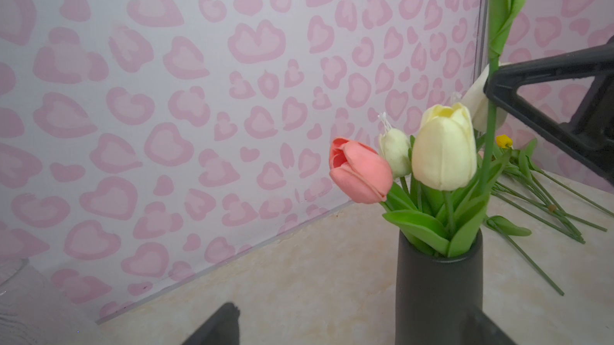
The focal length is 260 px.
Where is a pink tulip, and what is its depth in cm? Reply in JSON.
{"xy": [359, 170], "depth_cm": 14.5}
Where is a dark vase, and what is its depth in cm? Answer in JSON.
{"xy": [439, 284], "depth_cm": 21.5}
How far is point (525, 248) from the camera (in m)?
0.461
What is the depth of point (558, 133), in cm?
14.9
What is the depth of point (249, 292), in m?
0.465
